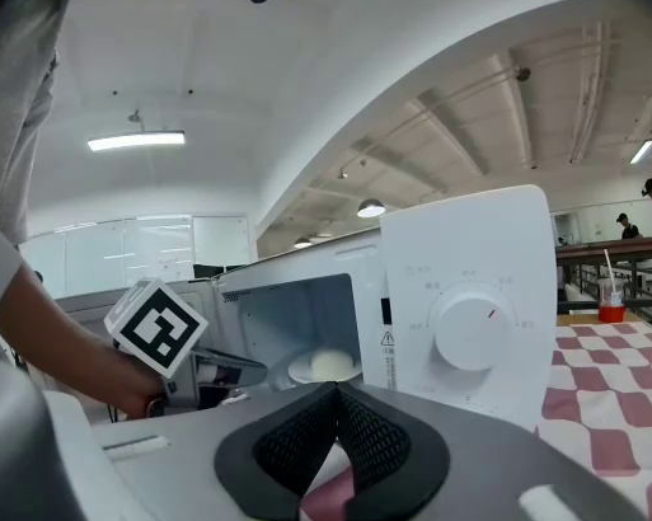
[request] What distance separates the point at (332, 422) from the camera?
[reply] 8 cm
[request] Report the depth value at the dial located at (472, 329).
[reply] 7 cm
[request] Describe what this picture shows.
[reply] A gripper faces an open white microwave with a pale rounded object inside, while a person's arm holds a device with a black-and-white marker cube beside it.
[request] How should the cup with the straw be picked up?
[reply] Gently, keeping it upright
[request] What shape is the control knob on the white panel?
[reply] Round
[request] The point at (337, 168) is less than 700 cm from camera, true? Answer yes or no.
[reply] Yes
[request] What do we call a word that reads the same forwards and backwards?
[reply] A word that reads the same in both directions is called a palindrome.
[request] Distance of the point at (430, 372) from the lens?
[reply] 9 cm
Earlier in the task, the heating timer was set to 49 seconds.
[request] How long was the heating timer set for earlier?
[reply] The heating timer was set for 49 seconds.
